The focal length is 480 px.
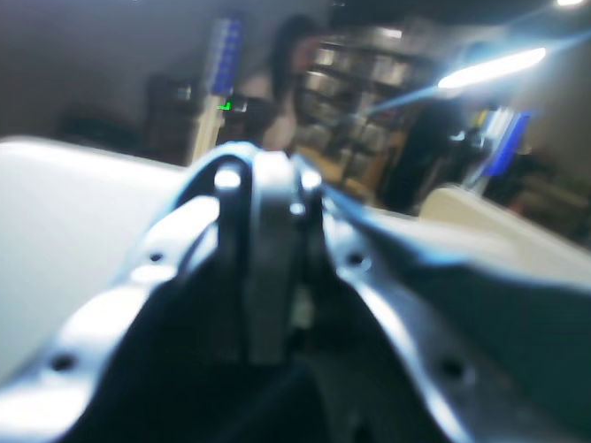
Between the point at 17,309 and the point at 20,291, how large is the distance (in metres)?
0.027

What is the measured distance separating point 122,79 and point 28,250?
1.262 meters

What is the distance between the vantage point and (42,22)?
141.0 cm

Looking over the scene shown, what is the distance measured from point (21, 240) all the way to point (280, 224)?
1.521ft

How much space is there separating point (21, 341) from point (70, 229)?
16.5 cm

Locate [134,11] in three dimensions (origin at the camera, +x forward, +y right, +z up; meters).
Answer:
(1.545, -0.537, 0.698)

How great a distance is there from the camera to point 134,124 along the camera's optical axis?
165.1 cm

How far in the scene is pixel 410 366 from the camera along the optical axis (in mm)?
65

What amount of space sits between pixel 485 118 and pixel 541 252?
0.851 metres

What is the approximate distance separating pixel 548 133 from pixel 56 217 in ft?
14.332

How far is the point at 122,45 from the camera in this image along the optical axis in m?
1.558

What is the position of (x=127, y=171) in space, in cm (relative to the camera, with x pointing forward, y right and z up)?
(47.0, -16.9, 5.0)

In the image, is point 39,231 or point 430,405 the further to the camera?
point 39,231

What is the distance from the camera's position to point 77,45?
1.487 metres

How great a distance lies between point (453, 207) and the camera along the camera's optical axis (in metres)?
0.919

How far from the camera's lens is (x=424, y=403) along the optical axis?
0.201ft

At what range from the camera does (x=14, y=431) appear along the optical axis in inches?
2.01

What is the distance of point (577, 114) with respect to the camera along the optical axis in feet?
13.166

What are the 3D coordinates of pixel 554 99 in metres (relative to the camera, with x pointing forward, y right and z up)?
(4.088, 2.102, 1.001)
